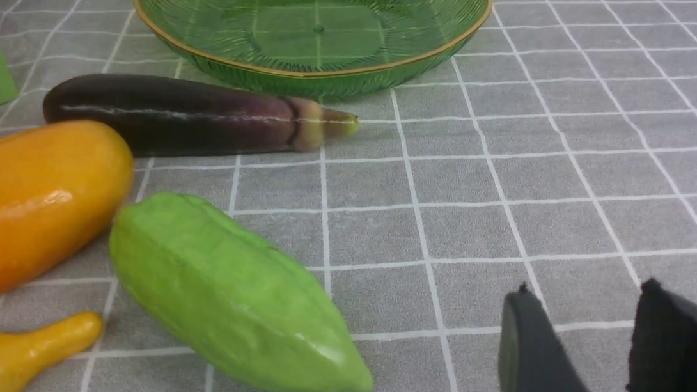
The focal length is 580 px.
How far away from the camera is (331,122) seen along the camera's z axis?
1.058 feet

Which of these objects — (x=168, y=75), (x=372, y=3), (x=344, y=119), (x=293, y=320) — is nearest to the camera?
(x=293, y=320)

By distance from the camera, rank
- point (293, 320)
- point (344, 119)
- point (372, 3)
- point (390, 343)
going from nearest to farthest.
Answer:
1. point (293, 320)
2. point (390, 343)
3. point (344, 119)
4. point (372, 3)

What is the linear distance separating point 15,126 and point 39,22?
0.458 feet

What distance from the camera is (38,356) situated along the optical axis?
22.5cm

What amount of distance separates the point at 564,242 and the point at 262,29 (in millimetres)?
273

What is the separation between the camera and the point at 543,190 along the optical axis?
310 millimetres

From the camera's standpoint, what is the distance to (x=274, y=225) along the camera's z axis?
11.60 inches

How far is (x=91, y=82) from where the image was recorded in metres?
0.316

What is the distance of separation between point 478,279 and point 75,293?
183 mm

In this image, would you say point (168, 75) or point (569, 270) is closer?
point (569, 270)

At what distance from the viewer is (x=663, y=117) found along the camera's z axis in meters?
0.354

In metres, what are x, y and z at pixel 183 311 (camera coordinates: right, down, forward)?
(-0.060, 0.042, 0.215)

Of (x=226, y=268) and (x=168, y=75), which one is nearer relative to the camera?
(x=226, y=268)

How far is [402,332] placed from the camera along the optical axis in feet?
0.812

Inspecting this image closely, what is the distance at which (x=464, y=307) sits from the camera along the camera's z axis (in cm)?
25.6

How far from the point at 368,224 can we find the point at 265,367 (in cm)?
10.8

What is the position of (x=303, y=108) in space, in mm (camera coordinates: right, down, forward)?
(-25, -49, 322)

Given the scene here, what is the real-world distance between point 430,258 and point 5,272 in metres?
0.182

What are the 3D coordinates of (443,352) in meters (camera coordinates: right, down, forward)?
(0.039, 0.065, 0.240)

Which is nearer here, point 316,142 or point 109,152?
point 109,152

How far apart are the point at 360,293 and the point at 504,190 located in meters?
0.103

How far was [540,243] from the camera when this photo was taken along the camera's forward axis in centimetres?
28.2
